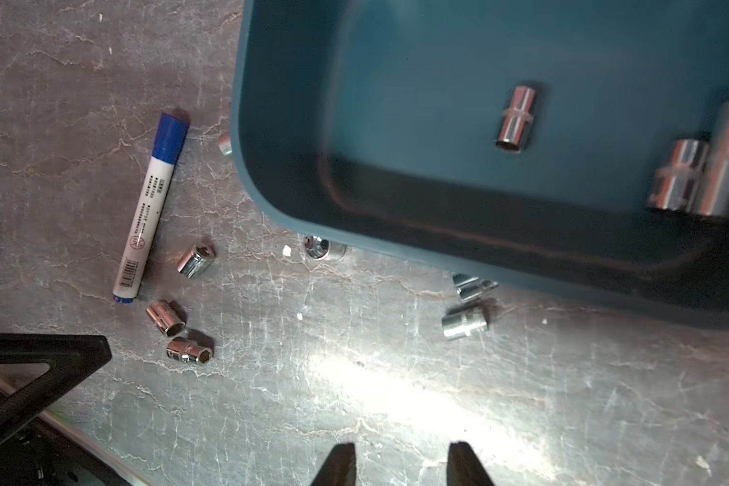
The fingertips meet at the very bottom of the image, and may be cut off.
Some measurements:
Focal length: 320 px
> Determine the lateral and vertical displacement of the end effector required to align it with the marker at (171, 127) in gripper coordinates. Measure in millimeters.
Aligning the claw with the marker at (171, 127) in gripper coordinates takes 168 millimeters left and 76 millimeters up.
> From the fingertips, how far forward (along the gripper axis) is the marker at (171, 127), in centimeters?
The fingertips would draw level with the marker at (171, 127) after a forward move of 19.5 centimeters.
